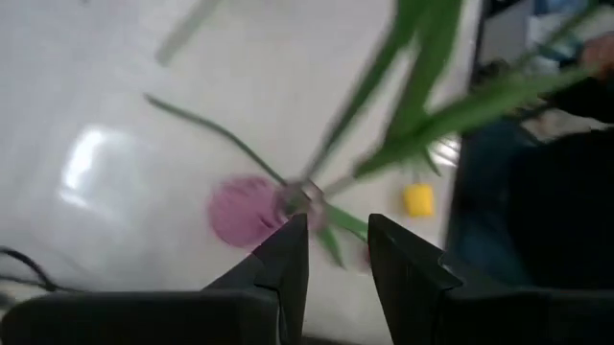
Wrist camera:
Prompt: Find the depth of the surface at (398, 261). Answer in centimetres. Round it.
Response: 8 cm, roughly.

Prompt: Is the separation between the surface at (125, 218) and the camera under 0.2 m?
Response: No

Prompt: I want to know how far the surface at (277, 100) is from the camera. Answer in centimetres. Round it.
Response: It's 35 cm away.

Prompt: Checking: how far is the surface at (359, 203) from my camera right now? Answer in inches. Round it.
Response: Its depth is about 15 in.

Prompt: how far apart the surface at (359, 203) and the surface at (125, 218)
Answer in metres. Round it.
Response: Around 0.25 m, point to point.

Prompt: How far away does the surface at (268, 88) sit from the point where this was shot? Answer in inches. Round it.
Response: Roughly 14 in.

